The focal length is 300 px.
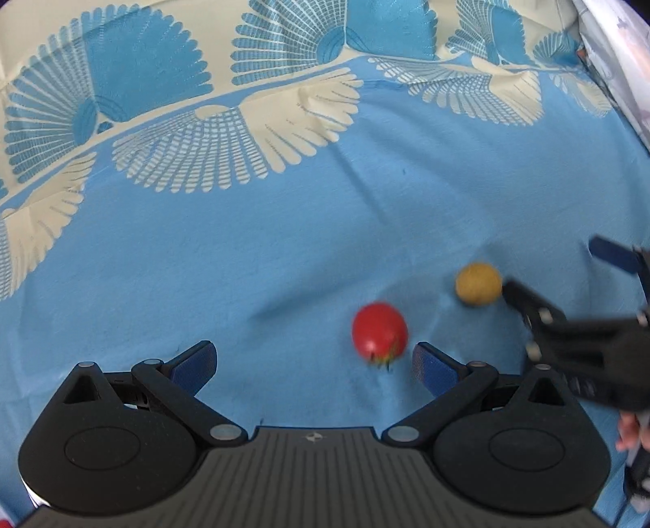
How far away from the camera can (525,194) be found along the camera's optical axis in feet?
0.66

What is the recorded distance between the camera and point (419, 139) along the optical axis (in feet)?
0.75

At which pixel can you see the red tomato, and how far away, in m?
(380, 331), 0.145 m

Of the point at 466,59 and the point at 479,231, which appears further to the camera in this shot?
the point at 466,59

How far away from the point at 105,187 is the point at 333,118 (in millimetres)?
221

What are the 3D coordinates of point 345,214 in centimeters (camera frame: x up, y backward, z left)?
(3.8, -19.5, -1.9)

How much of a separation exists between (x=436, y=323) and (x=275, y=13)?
1.100 ft

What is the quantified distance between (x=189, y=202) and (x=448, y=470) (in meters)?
0.22

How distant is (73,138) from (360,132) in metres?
0.31

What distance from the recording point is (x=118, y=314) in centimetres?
17.0

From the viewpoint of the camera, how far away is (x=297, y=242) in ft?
0.62

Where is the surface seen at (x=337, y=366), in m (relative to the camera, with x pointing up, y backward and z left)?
(-0.049, -0.152, -0.010)

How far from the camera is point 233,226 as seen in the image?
196 millimetres

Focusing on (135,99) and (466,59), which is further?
(466,59)

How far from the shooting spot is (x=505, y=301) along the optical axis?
0.518 feet

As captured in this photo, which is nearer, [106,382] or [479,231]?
[106,382]

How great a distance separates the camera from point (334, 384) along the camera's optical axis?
14.8cm

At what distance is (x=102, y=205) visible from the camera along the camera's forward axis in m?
0.22
